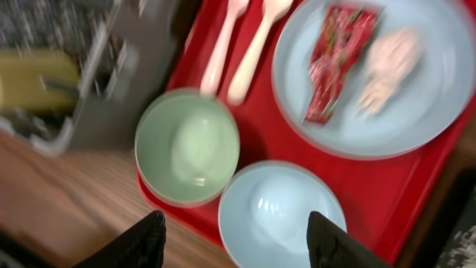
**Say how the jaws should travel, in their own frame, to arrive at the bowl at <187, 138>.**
The gripper should go 6.1 centimetres to the left, 6.0 centimetres down and 20.0 centimetres forward.

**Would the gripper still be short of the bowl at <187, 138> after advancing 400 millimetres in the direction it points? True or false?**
false

